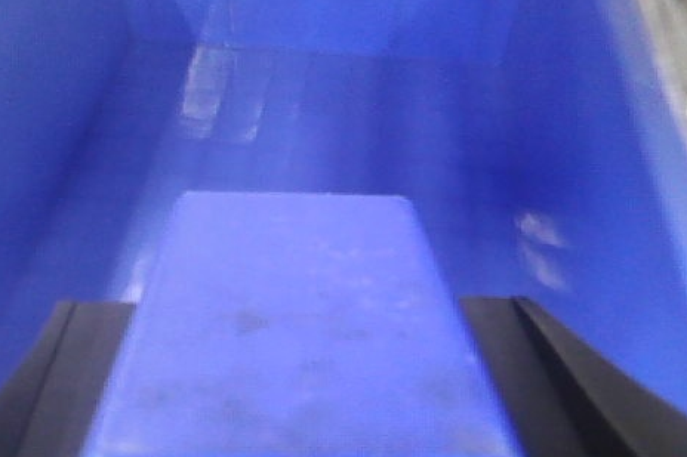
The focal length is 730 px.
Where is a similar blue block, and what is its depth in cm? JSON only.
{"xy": [301, 385], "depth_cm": 7.4}
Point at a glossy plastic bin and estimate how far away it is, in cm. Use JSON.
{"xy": [179, 18], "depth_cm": 59.7}
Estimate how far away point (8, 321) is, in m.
0.43
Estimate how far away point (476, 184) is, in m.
0.50
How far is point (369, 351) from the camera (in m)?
0.08
